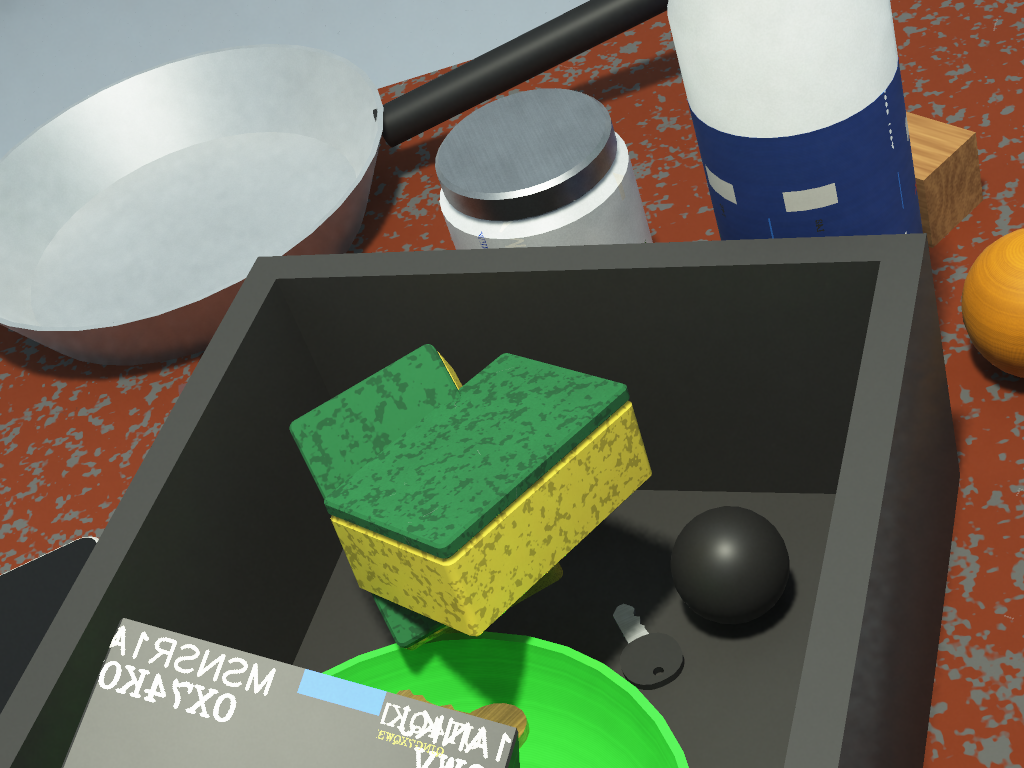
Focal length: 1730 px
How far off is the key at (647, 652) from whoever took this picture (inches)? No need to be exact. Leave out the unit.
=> 25
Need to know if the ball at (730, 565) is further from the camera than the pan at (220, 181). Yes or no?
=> No.
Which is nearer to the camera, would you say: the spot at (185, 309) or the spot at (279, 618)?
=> spot at (279, 618)
